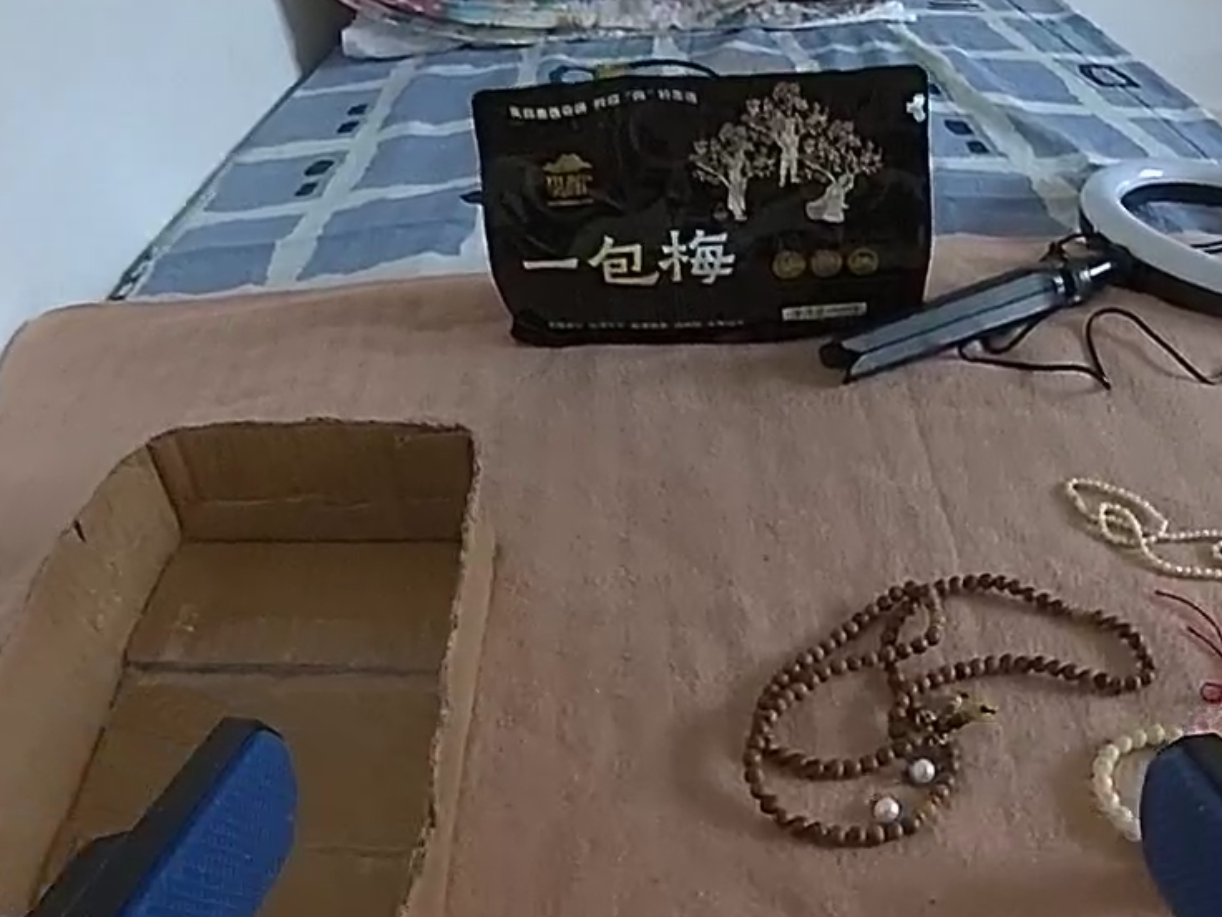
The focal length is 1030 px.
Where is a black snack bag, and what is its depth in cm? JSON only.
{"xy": [643, 201], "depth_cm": 52.5}
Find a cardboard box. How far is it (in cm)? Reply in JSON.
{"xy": [293, 575], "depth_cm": 42.1}
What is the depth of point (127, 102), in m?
0.720
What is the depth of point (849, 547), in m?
0.438
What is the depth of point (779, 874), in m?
0.314
